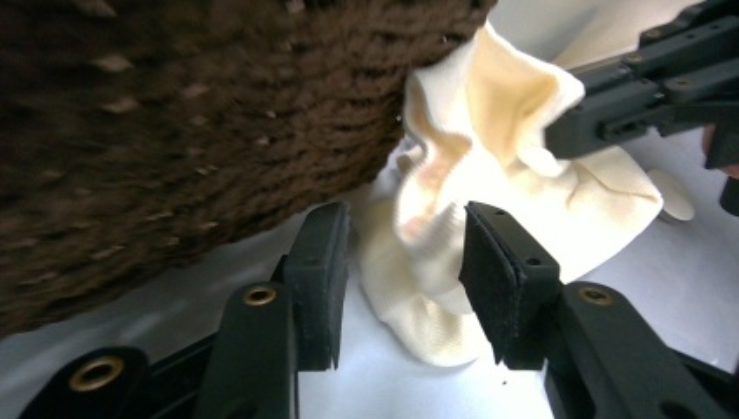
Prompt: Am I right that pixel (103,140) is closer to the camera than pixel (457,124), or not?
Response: Yes.

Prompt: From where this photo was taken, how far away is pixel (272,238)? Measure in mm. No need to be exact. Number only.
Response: 137

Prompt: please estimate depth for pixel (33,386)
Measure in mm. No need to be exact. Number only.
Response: 98

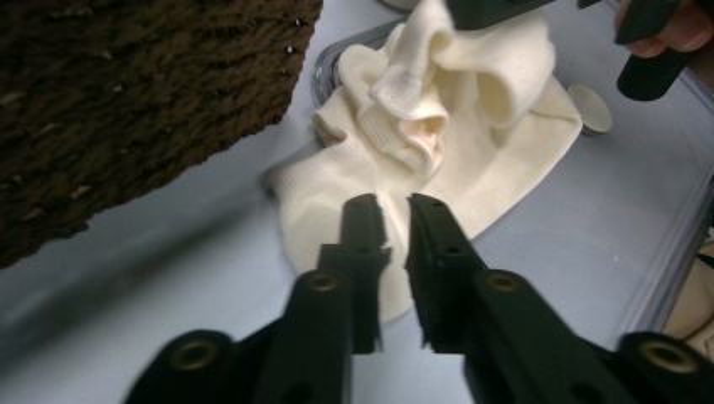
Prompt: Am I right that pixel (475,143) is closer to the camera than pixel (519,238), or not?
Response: Yes.

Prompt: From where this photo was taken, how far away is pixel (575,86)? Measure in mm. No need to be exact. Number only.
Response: 225

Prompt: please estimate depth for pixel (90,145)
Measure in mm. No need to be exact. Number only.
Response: 88

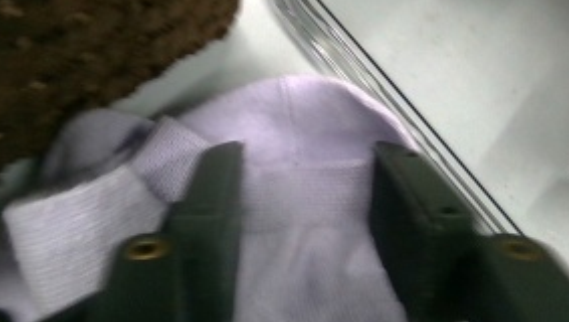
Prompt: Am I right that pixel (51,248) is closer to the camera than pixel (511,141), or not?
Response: Yes.

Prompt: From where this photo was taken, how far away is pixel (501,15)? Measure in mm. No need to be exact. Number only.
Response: 169

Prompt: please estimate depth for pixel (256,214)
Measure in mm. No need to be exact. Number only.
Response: 100

